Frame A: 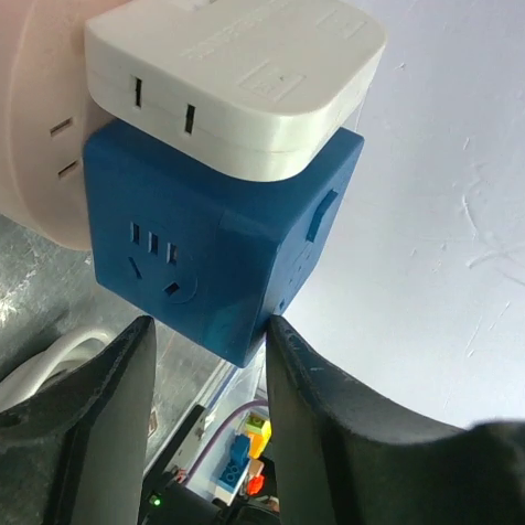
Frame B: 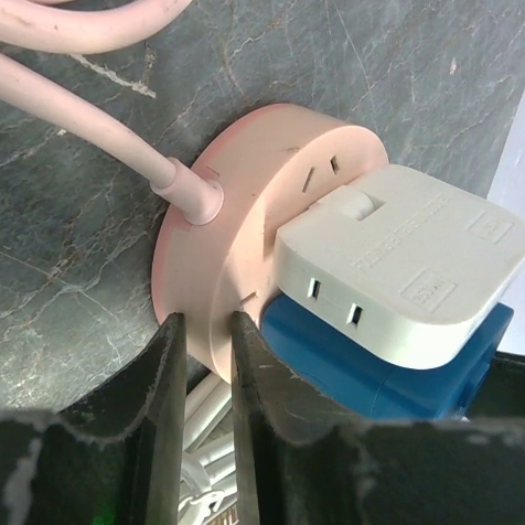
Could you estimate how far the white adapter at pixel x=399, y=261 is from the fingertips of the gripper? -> It's 6 cm.
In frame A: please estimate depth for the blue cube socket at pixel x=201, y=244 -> The camera is 12 cm from the blue cube socket at pixel x=201, y=244.
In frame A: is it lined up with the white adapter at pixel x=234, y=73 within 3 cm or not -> No.
